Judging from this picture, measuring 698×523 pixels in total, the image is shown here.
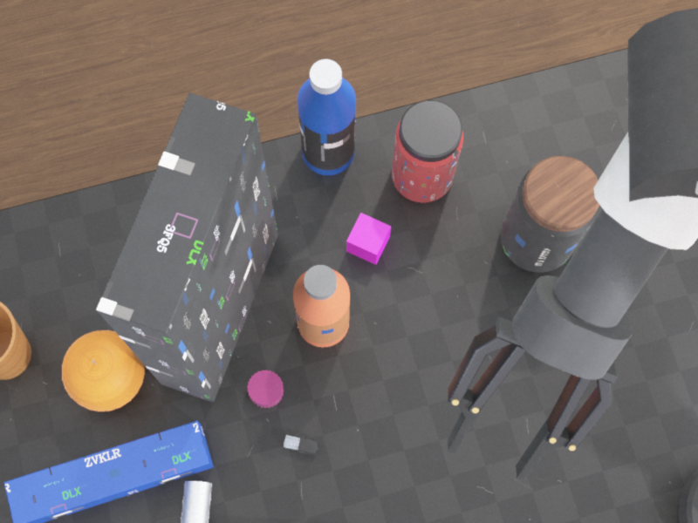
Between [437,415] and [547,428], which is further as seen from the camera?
[437,415]

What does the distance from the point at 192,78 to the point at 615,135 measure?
0.967m

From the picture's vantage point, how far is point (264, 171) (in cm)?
97.3

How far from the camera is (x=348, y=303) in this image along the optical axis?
1029 mm

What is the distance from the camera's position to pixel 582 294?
2.192ft

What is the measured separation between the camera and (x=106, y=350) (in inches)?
41.18

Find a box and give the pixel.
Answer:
(195, 249)

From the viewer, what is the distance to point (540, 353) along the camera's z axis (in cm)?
68.5

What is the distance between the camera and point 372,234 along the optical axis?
3.681 feet

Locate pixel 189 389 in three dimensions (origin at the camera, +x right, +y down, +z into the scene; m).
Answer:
(-0.158, 0.126, 1.067)

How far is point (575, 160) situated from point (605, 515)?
0.354 meters

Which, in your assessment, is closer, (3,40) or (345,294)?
(345,294)

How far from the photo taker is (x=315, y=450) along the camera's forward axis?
108.0 cm

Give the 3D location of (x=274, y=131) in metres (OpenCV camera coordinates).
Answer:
(-0.133, -0.232, 1.915)

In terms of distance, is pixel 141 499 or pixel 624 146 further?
pixel 141 499

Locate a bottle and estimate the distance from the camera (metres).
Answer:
[327,119], 1.048 metres

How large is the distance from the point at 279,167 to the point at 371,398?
27.3 centimetres

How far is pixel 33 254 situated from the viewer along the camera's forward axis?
1.150 m

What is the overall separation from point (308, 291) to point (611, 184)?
1.296ft
